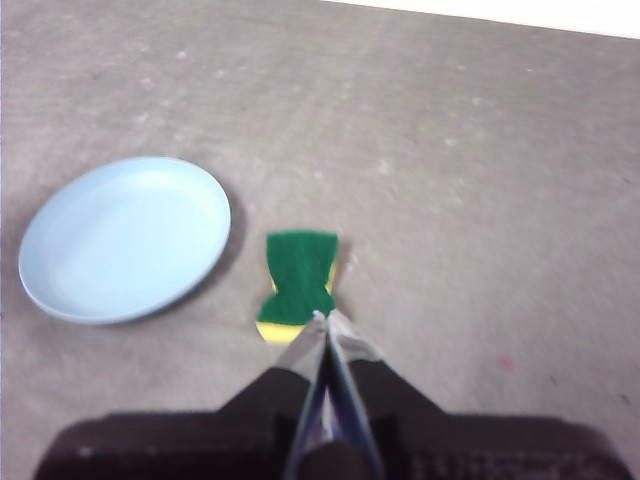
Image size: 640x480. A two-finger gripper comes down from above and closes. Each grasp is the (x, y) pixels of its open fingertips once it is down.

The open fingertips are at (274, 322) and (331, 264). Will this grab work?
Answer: No

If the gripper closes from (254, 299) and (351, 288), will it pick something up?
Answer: Yes

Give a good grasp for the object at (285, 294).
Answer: [[260, 293], [345, 294]]

